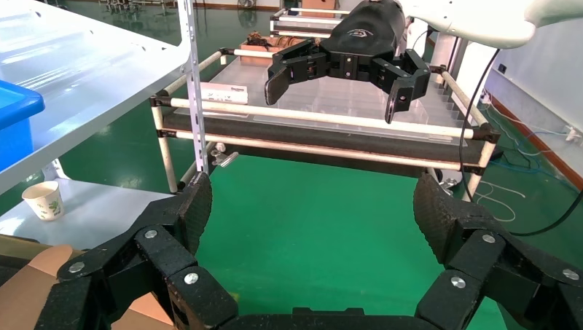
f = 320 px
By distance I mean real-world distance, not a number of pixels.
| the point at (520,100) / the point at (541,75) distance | 0.28m |
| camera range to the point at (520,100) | 2.88m |
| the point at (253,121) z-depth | 1.06m |
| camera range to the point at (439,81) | 1.43m |
